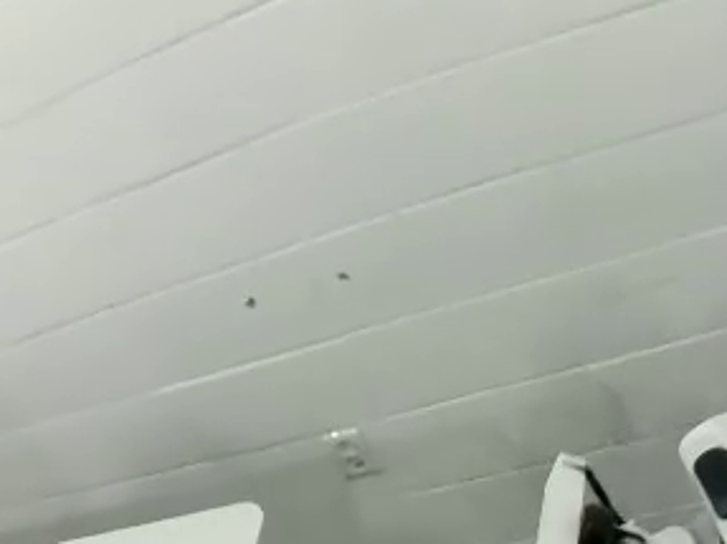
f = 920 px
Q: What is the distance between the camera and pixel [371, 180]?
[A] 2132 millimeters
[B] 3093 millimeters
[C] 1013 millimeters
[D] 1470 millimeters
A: D
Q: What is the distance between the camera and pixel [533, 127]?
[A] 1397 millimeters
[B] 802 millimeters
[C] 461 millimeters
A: A
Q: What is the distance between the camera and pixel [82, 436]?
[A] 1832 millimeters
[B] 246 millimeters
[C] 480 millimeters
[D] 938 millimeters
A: A
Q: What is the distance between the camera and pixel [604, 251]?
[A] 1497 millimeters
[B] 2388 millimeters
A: A
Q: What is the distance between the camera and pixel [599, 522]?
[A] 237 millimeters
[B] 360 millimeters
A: B
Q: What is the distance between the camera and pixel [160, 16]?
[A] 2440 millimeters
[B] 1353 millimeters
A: B
